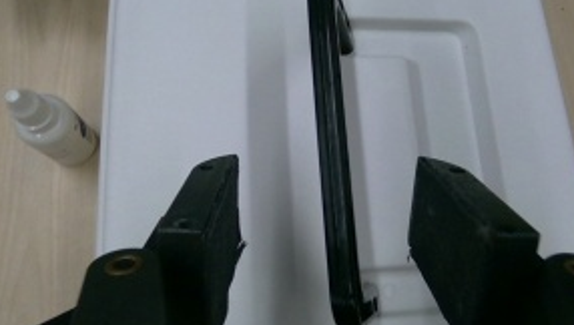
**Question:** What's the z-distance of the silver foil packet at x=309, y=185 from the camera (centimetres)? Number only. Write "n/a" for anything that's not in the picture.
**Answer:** n/a

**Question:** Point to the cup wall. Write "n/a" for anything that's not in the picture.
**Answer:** n/a

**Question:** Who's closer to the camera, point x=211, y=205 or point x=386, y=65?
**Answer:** point x=211, y=205

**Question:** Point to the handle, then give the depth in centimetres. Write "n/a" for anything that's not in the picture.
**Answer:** x=334, y=165, 12.3 cm

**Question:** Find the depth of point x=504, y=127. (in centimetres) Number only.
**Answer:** 16.8

